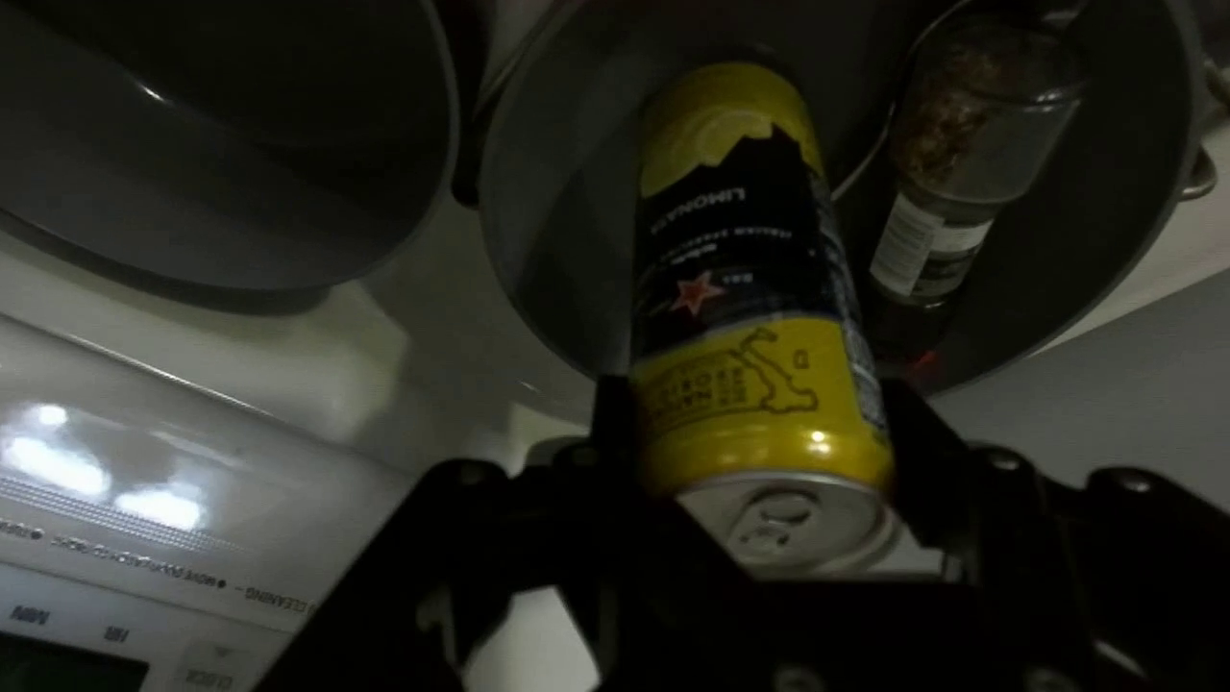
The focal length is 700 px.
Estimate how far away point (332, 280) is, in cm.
23.7
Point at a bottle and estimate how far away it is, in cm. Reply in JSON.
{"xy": [951, 182], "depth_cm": 19.9}
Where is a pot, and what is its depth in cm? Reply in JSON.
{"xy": [222, 230], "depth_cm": 25.3}
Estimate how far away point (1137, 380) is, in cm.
35.2
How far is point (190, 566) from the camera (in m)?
0.202
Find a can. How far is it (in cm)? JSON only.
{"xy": [741, 269], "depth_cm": 15.2}
